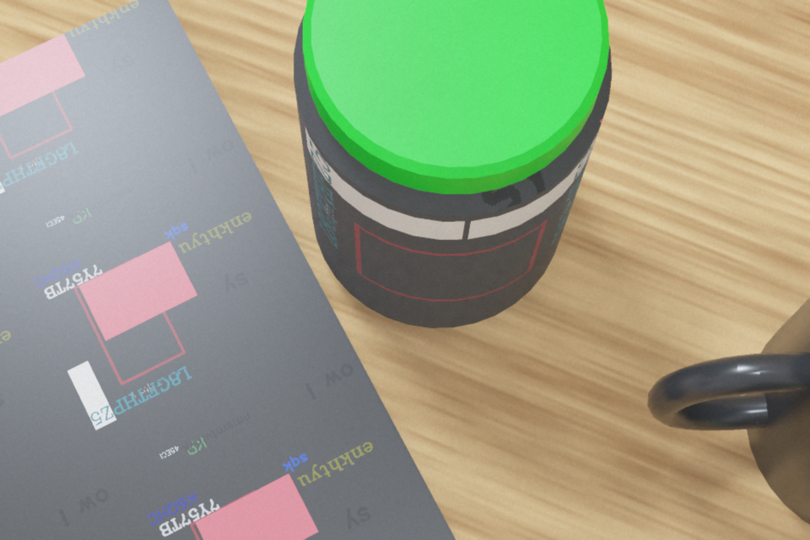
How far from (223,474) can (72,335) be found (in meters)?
0.061

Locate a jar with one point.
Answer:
[446, 144]

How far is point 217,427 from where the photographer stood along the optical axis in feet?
1.541

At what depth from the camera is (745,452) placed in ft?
1.578

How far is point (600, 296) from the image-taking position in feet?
1.619

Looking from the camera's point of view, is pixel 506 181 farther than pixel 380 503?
No

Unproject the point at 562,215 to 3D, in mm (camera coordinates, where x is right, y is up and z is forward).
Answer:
(41, 14, 430)

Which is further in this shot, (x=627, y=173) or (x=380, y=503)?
(x=627, y=173)

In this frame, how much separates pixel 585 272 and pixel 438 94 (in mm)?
143

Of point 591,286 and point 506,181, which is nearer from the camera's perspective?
point 506,181

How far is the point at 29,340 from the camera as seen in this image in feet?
1.561

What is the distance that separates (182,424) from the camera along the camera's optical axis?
0.470 metres

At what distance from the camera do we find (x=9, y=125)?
49.4 centimetres

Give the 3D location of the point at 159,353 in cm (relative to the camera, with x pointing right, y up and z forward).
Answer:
(-7.1, -2.4, 47.5)

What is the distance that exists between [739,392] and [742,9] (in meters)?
0.161

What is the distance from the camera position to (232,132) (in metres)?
0.494

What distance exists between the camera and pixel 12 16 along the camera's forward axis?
1.693 feet

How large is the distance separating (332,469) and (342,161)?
0.390 ft
